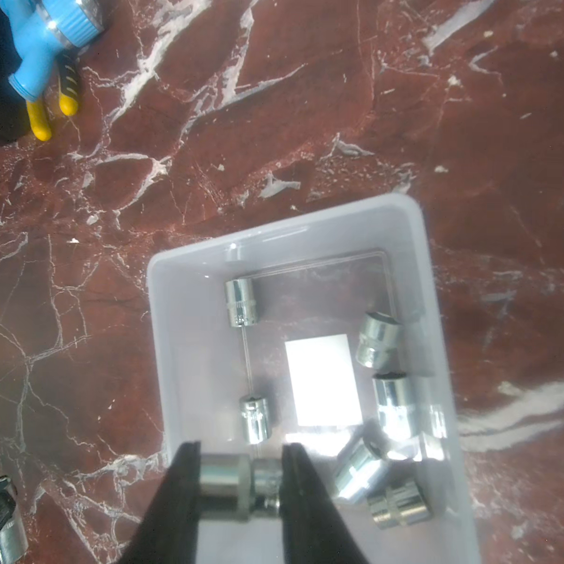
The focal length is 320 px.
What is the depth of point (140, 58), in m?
0.241
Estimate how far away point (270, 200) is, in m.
0.196
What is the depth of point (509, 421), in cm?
14.5
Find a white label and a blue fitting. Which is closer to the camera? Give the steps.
White label: pixel (323, 379), depth ≈ 17.9 cm
Blue fitting: pixel (37, 43), depth ≈ 23.7 cm
Comparison: 17.9 < 23.7
Closer: white label
